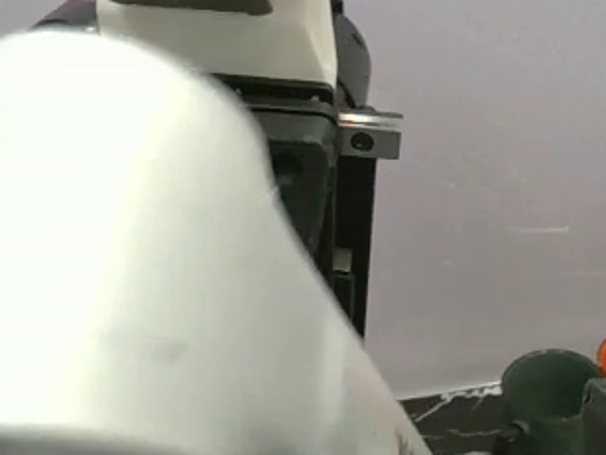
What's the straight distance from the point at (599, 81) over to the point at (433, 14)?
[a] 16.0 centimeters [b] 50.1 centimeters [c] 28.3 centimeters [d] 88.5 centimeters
a
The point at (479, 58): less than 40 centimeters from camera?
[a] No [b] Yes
a
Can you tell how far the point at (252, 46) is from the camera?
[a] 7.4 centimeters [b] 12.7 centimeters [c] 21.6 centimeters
c
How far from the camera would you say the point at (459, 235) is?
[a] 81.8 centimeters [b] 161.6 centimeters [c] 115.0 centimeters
a
